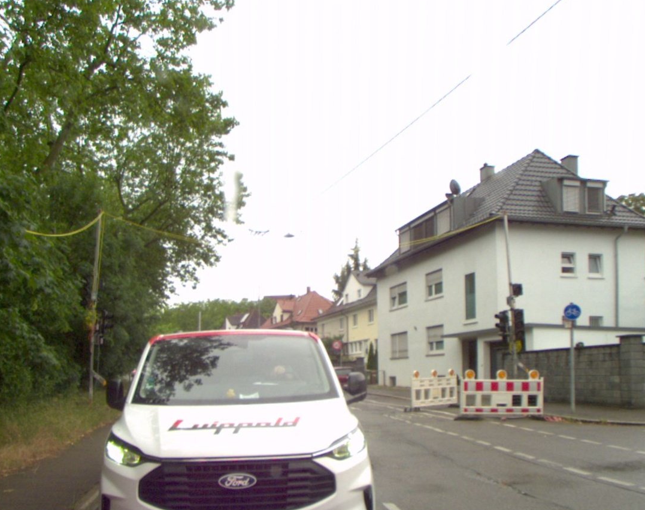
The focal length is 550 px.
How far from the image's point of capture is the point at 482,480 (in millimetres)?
7662

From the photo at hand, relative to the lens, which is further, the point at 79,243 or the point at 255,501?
the point at 79,243

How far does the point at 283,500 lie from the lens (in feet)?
10.2

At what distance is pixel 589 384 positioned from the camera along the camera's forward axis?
16.3 meters

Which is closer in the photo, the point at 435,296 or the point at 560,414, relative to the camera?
the point at 560,414

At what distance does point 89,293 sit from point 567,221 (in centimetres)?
2050

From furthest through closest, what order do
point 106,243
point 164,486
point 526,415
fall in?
point 106,243
point 526,415
point 164,486

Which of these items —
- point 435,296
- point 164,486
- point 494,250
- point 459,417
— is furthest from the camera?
point 435,296

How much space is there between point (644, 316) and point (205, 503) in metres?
28.7

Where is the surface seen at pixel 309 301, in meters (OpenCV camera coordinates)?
(-2.22, 6.46, 75.25)

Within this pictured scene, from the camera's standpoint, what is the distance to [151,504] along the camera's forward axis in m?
3.00

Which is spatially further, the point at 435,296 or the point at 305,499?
the point at 435,296

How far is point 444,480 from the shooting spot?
300 inches

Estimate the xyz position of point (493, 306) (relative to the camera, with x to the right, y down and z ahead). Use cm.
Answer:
(741, 243, 2537)

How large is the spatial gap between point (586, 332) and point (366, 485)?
819 inches

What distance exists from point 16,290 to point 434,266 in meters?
25.6

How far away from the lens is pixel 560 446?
411 inches

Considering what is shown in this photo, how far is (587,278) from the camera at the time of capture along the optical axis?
26551mm

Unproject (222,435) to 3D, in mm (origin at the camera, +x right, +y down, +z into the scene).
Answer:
(-713, 1253, 3619)

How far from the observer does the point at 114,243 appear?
16.8 meters

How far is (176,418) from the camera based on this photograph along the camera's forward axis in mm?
3853

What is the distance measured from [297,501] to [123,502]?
1086 mm

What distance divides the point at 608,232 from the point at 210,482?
2794 centimetres
